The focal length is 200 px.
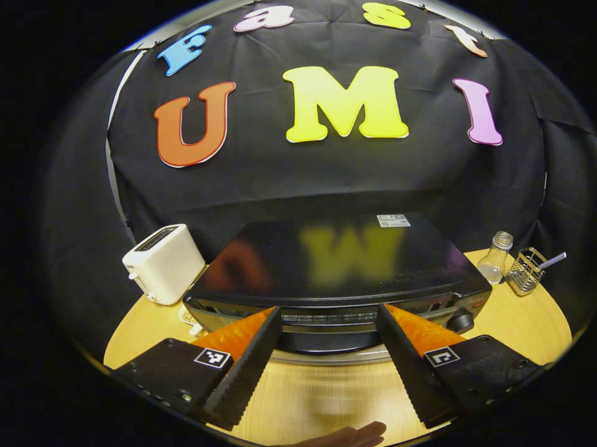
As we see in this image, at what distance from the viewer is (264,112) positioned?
45.7 cm

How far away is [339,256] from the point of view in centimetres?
20.8

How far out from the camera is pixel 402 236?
0.738ft

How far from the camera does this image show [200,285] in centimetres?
18.6

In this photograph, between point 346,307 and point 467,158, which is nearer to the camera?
point 346,307

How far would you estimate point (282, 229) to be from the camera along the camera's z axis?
301 millimetres

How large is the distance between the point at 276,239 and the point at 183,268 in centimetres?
34.8

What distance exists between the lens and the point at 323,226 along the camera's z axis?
0.947 feet

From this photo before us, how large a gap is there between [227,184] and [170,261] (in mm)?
283

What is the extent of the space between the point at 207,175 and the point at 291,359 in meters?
0.55

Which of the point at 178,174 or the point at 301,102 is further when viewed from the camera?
the point at 178,174

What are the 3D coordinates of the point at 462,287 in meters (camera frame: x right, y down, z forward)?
(0.143, 0.065, 0.122)

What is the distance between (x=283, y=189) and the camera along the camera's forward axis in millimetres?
527

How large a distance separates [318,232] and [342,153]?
31.2 cm

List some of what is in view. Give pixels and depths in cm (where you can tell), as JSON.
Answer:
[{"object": "white toaster", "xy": [162, 264], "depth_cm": 38.0}, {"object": "clear bottle", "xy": [494, 257]}, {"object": "wooden table", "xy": [520, 319]}, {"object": "electric oven", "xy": [340, 273], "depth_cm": 17.9}]

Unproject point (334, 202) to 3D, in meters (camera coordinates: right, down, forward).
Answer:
(0.095, -0.066, 0.522)

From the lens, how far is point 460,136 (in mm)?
385

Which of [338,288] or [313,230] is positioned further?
[313,230]
